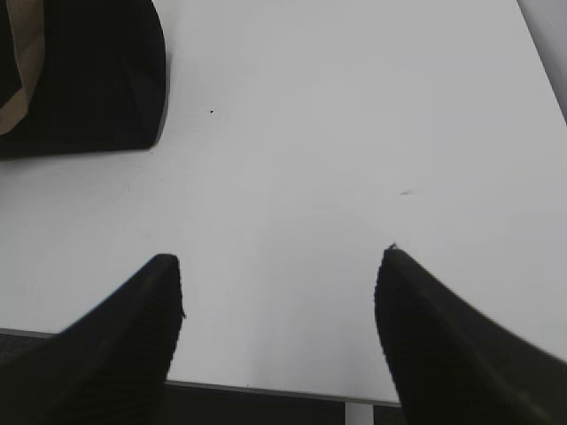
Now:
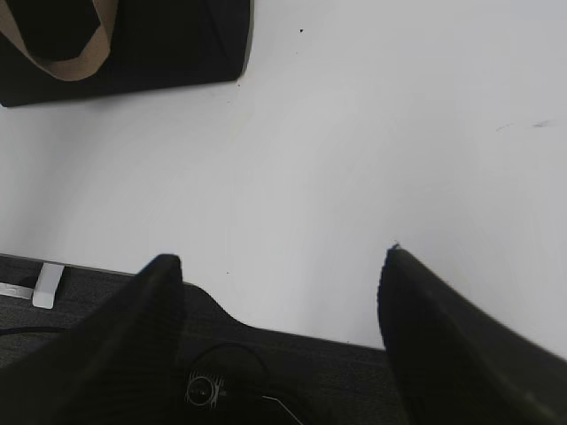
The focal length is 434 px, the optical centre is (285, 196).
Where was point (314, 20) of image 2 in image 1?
[223, 102]
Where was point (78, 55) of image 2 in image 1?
out of view
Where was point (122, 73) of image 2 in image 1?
[36, 134]
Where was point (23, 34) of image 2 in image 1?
out of view
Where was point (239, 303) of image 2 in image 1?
hidden
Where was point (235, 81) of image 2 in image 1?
[148, 149]
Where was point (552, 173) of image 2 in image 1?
[418, 226]
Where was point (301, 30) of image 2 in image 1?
[211, 111]
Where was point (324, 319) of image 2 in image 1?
[230, 363]
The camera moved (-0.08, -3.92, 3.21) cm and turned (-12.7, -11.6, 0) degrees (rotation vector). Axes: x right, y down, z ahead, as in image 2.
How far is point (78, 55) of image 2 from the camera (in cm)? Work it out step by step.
Same point in image 1: out of view, so can't triangulate
Estimated depth ≈ 36.6 cm
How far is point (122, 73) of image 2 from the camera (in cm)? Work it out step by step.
Same point in image 1: (36, 134)
Lens distortion: small
Without the rotation = (36, 134) rotated by (12.7, 11.6, 0) degrees = (132, 41)
Parallax in y = 41 - 73 = -32 px
Pixels from centre = 41 - 196 = -155 px
Depth = (focal length · move down - pixels from centre · move ahead) / parallax = (434 · (-3.92) - (-155) · 3.21) / (-32) = (-1701.28 - (-497.55)) / (-32) = -1203.73 / (-32) = 37.6 cm
